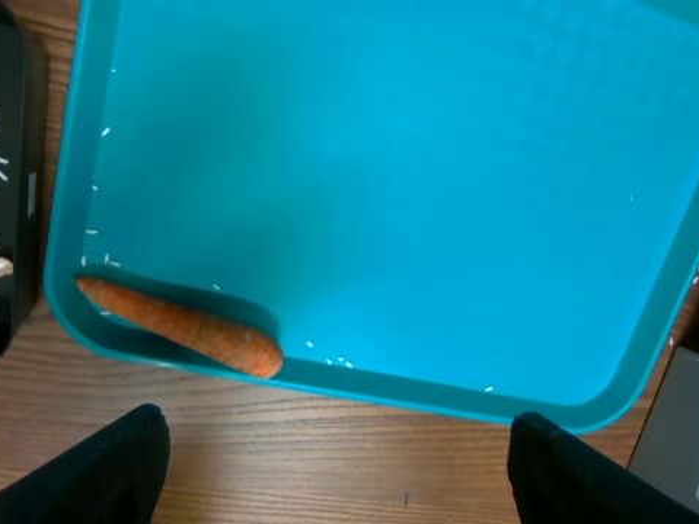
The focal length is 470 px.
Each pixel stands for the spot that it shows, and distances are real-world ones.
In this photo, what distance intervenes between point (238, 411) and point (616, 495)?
11.42 inches

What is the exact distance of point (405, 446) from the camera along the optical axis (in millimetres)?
351

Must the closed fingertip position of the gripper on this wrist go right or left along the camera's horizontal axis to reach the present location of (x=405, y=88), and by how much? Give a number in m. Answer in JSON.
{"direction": "right", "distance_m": 0.036}

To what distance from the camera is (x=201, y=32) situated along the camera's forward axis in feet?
0.833

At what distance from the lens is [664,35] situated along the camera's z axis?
30.3 centimetres

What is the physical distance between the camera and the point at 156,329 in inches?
10.79

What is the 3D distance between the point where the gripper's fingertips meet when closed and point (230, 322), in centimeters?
19.8

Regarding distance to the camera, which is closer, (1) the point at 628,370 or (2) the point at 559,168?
(2) the point at 559,168

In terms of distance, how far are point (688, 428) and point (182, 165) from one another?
40.2cm

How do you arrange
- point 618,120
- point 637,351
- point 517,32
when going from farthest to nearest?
point 637,351, point 618,120, point 517,32

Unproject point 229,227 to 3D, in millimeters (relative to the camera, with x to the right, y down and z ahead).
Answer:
(-72, -21, 284)

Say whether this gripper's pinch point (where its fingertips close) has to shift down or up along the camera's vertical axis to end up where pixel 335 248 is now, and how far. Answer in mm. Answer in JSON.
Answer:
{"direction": "up", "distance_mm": 43}

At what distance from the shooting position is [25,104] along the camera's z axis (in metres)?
0.231

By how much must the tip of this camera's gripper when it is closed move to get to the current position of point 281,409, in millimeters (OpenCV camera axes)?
(-44, 68, 231)

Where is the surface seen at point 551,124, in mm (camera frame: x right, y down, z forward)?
(129, -88, 304)

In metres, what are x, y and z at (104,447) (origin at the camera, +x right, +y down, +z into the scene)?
(-0.038, 0.029, 0.072)

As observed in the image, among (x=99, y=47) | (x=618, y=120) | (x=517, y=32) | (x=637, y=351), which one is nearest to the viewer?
(x=99, y=47)

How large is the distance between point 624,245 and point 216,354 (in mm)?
287

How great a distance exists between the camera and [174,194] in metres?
0.273

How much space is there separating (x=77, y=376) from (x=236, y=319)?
0.351 ft

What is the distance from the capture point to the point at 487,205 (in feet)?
1.017

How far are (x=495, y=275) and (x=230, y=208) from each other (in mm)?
180

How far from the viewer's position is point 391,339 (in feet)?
1.056

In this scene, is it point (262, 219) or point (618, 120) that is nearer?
point (262, 219)

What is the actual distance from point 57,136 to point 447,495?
1.202ft

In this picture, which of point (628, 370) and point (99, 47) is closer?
point (99, 47)

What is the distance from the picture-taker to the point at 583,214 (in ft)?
1.064
